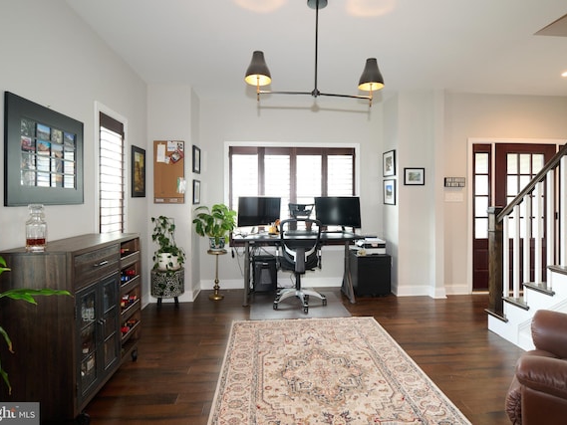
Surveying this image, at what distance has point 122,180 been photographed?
373 centimetres

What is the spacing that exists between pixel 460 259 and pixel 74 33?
5187 mm

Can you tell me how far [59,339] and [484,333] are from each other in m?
3.58

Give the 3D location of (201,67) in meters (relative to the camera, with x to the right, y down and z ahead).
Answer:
(-0.93, -1.66, 3.86)

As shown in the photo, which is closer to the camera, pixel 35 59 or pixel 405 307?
pixel 35 59

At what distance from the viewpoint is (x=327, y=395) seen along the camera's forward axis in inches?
88.2

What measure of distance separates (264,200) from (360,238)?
143cm

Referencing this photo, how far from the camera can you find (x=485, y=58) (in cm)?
362

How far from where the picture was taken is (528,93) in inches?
187

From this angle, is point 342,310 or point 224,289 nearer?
point 342,310

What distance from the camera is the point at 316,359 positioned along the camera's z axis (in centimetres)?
276

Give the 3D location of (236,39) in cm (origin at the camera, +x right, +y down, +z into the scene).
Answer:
(-45, -166, 322)

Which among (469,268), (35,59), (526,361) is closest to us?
(526,361)

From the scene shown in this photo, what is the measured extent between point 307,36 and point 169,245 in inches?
116

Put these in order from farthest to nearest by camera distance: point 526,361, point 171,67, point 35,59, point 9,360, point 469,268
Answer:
point 469,268 > point 171,67 > point 35,59 > point 9,360 > point 526,361

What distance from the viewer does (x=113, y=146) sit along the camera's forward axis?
11.5 ft

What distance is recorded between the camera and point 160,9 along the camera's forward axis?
2728 millimetres

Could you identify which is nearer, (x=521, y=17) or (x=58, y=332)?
(x=58, y=332)

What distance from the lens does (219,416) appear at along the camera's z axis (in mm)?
2057

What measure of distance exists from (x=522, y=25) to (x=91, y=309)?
13.5 ft

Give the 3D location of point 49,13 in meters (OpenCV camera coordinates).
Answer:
(-1.69, -1.44, 2.45)

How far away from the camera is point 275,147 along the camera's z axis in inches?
203

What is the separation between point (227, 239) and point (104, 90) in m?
2.21
